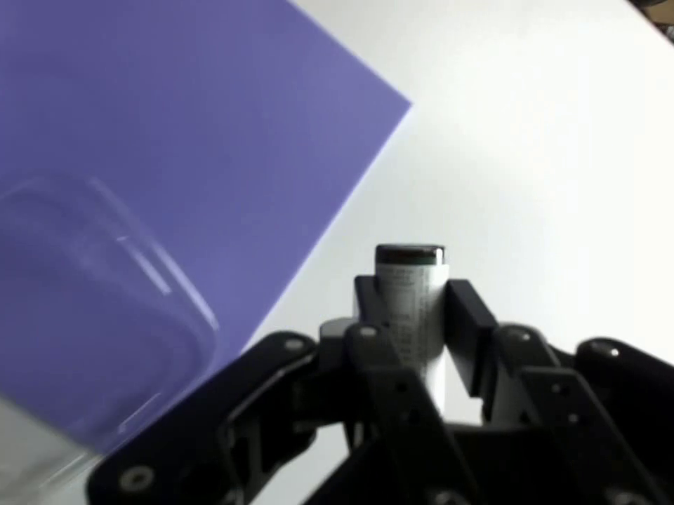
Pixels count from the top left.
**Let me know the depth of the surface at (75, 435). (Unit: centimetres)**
In this image, the depth of the surface at (75, 435) is roughly 27.5 cm.

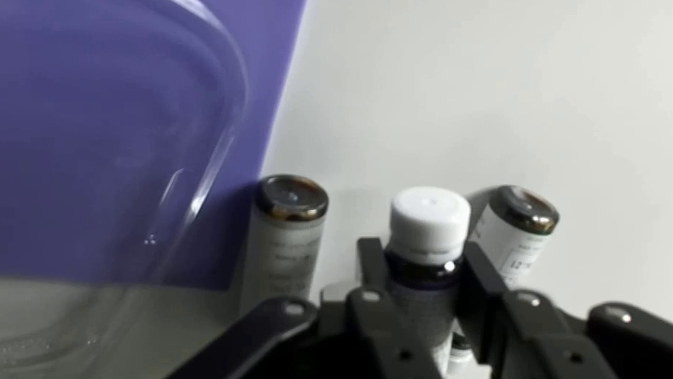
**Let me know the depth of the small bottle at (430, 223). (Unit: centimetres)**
In this image, the depth of the small bottle at (430, 223) is roughly 14.8 cm.

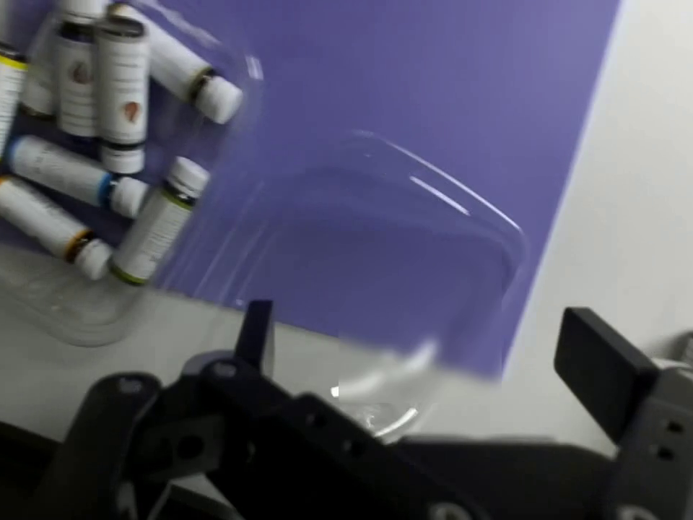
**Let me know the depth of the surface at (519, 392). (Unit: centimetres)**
In this image, the depth of the surface at (519, 392) is roughly 33.1 cm.

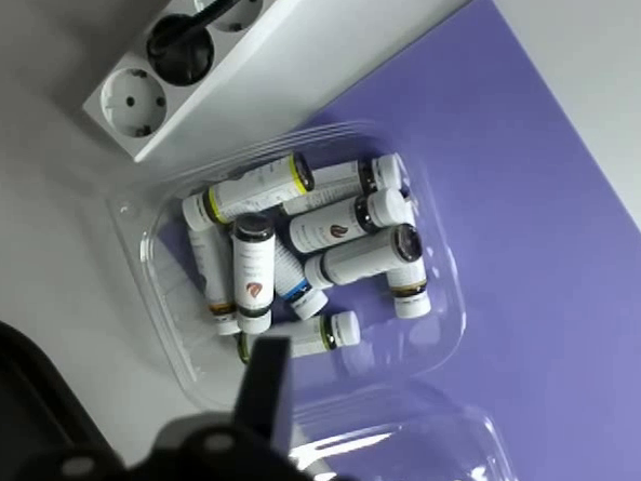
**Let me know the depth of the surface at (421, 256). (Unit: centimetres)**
In this image, the depth of the surface at (421, 256) is roughly 46.3 cm.

